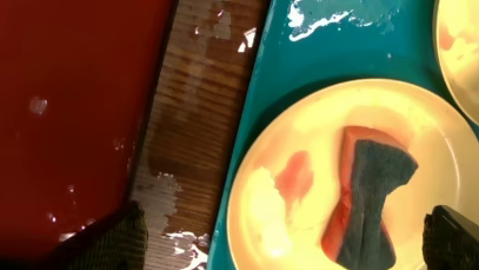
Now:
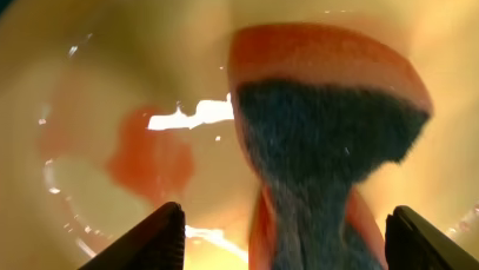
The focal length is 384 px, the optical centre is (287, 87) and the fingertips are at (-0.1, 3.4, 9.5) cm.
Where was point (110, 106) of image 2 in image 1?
[290, 148]
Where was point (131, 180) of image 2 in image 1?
[283, 187]
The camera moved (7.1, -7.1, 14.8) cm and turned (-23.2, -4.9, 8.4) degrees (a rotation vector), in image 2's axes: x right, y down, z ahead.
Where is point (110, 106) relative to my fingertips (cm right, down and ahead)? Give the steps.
In image 1: (290, 148)
Lens distortion: small
Corrected for the turn = (290, 148) rotated by (23.2, 4.9, -8.4) degrees = (321, -13)
Parallax in x = 321 - 110 = 211 px
Pixels from centre = 321 - 287 = 34 px
Depth = (focal length * move right - pixels from centre * move ahead) / parallax = (384 * 7.1 - 34 * 14.8) / 211 = (2726.4 - 503.2) / 211 = 2223.2 / 211 = 10.5 cm
Right of the camera = (x - centre x) * depth / focal length = (110 - 287) * 10.5 / 384 = -4.8 cm
Down from the camera = (y - centre y) * depth / focal length = (106 - 87) * 10.5 / 384 = 0.5 cm
Offset = (right, down, depth) - fingertips = (-4.8, 0.5, 10.5) - (-0.1, 3.4, 9.5) = (-4.7, -2.9, 1.0) cm
Is that point where the fingertips would close? no
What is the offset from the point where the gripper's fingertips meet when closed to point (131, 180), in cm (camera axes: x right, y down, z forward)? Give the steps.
In image 1: (283, 187)
Lens distortion: small
Corrected for the turn = (283, 187) rotated by (23.2, 4.9, -8.4) degrees = (319, 27)
Parallax in x = 319 - 131 = 188 px
Pixels from centre = 319 - 287 = 32 px
Depth = (focal length * move right - pixels from centre * move ahead) / parallax = (384 * 7.1 - 32 * 14.8) / 188 = (2726.4 - 473.6) / 188 = 2252.8 / 188 = 12.0 cm
Right of the camera = (x - centre x) * depth / focal length = (131 - 287) * 12.0 / 384 = -4.9 cm
Down from the camera = (y - centre y) * depth / focal length = (180 - 87) * 12.0 / 384 = 2.9 cm
Offset = (right, down, depth) - fingertips = (-4.9, 2.9, 12.0) - (-0.1, 3.4, 9.5) = (-4.8, -0.5, 2.5) cm
Is that point where the fingertips would close? no
